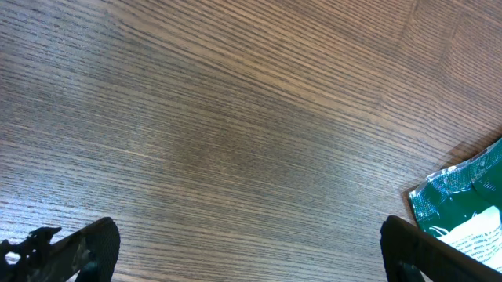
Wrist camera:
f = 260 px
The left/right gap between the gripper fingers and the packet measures 5.9 in right.
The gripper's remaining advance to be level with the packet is 3.0 in.
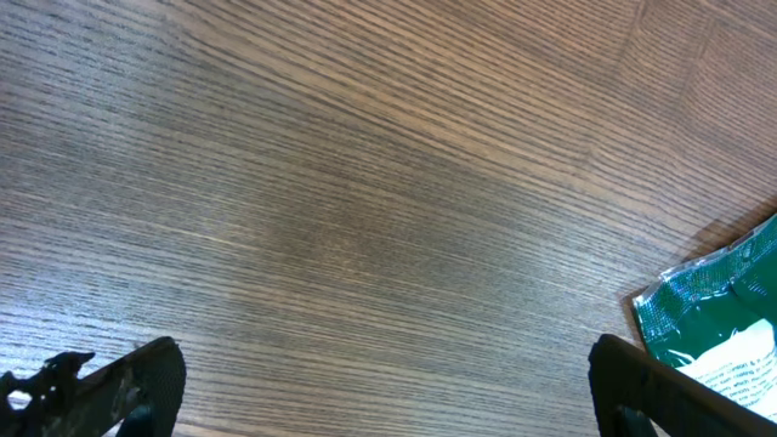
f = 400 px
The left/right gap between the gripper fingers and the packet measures 5.9 in right.
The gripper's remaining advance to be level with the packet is 3.0 in.
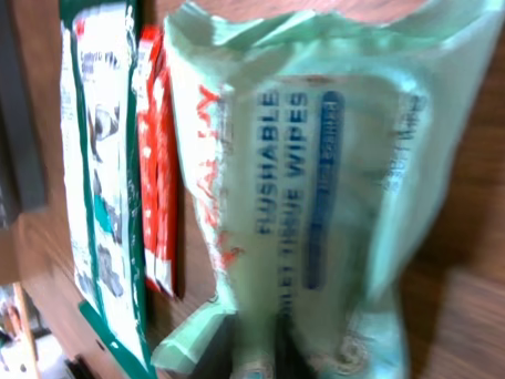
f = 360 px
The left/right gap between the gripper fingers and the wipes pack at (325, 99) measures 0.6 in right.
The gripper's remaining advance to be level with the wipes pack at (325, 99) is 0.3 in.
